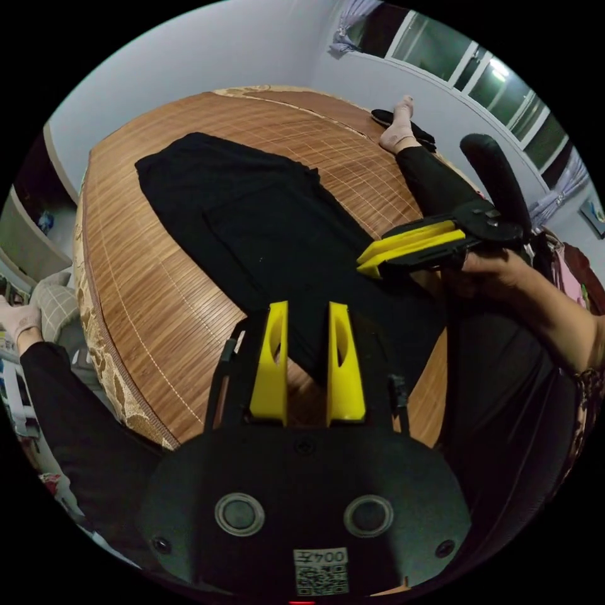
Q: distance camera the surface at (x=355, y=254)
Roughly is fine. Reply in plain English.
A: The photo places the surface at (x=355, y=254) at a depth of 24 cm.
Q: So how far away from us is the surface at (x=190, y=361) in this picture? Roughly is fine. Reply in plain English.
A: The depth of the surface at (x=190, y=361) is 17 cm.
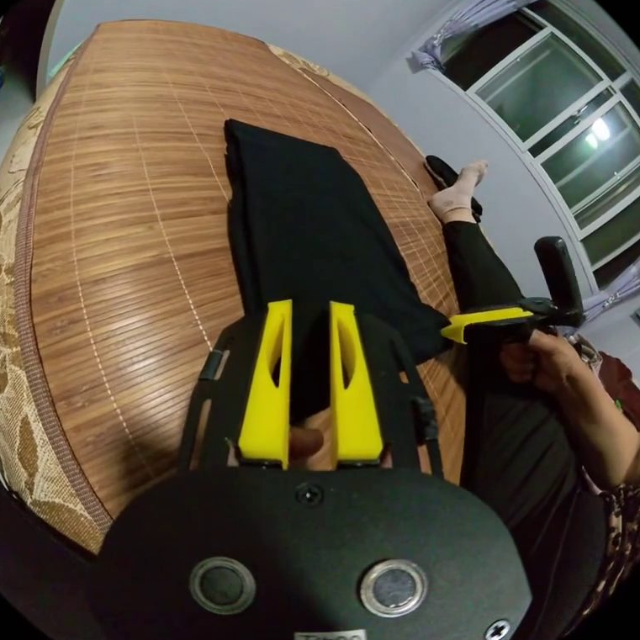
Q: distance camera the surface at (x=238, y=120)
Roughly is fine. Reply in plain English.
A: The photo places the surface at (x=238, y=120) at a depth of 29 cm.
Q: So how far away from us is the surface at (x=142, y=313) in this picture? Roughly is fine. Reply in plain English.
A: The depth of the surface at (x=142, y=313) is 13 cm.
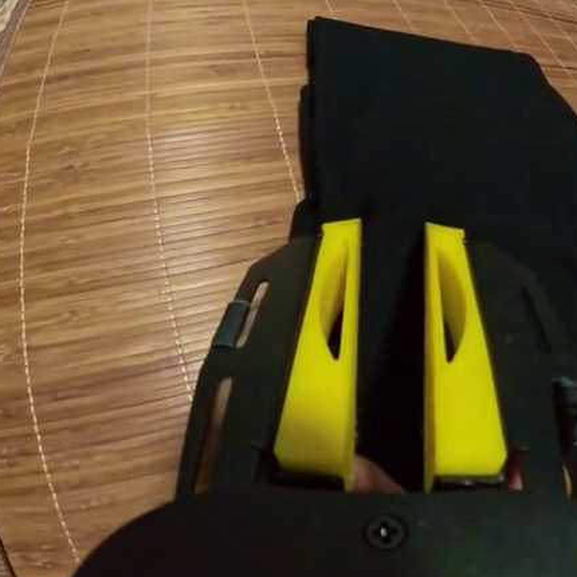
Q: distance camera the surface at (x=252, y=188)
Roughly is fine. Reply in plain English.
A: The photo places the surface at (x=252, y=188) at a depth of 20 cm.
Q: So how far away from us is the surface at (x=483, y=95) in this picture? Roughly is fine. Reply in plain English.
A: The depth of the surface at (x=483, y=95) is 23 cm.
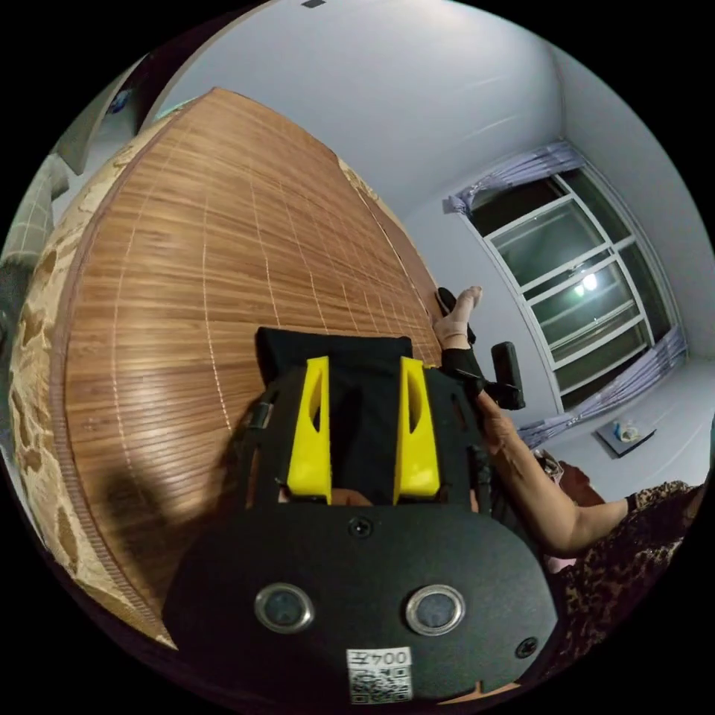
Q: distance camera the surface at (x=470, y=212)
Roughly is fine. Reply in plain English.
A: The photo places the surface at (x=470, y=212) at a depth of 210 cm.
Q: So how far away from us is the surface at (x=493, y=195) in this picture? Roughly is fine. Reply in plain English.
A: The depth of the surface at (x=493, y=195) is 188 cm.
